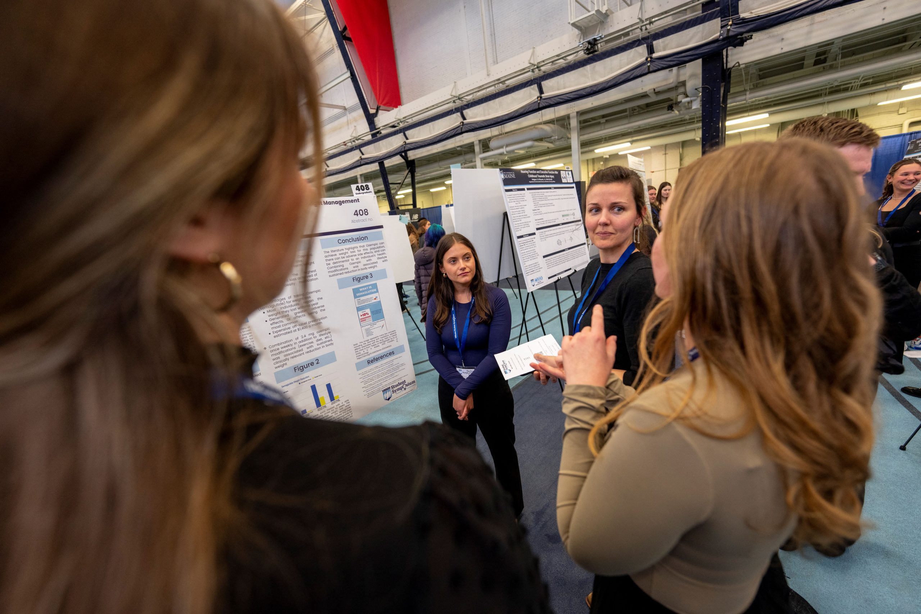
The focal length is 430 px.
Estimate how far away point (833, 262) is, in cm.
51.6
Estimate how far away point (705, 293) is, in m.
0.543
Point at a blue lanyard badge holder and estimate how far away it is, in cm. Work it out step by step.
Position in the image: (599, 287)
Edge pixels: (573, 333), (632, 243)
Apparent size = sqrt((632 - 573)^2 + (333 - 243)^2) = 108 px
Real size: about 28.0 cm
Distance from the camera = focal length * real size / apparent size = 430 * 28.0 / 108 = 111.5 cm
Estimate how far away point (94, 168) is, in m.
0.330
